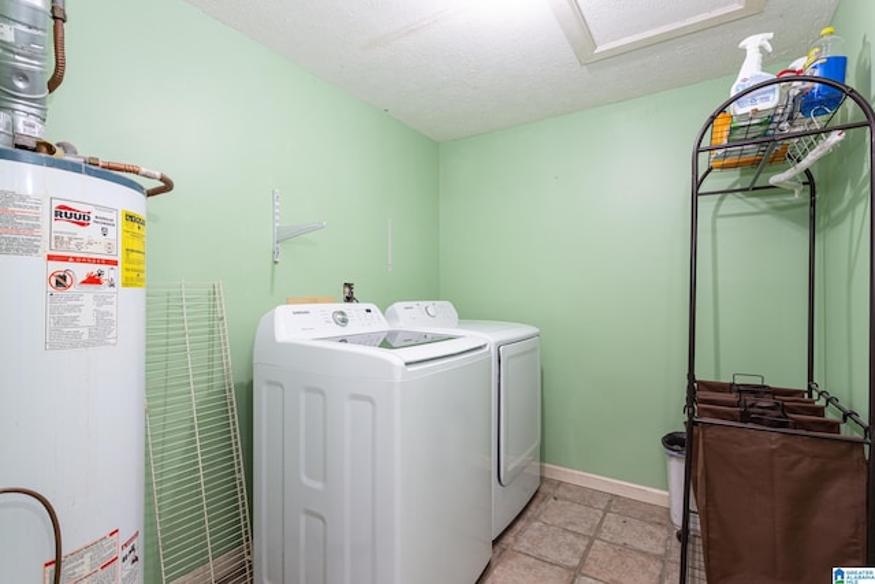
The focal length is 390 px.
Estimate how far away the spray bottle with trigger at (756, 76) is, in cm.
137.0
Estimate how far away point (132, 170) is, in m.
1.16
